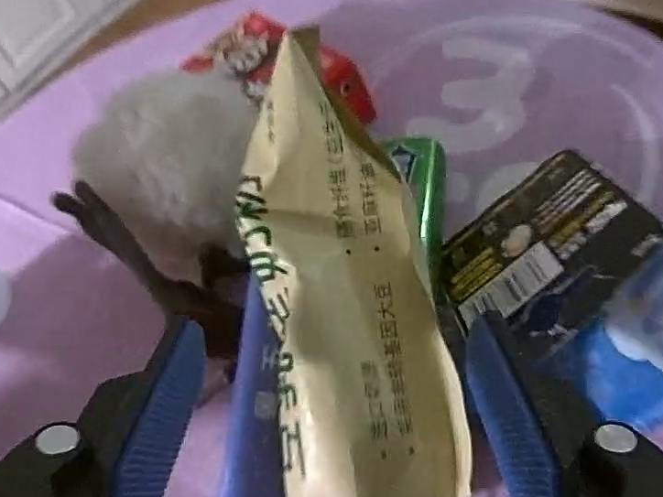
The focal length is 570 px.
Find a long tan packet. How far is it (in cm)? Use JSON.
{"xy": [373, 419], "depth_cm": 11.8}
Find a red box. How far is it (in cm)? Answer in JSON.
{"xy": [245, 51], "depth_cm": 25.1}
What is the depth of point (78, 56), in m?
1.91
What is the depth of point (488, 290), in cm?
15.1
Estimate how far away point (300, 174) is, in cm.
13.4
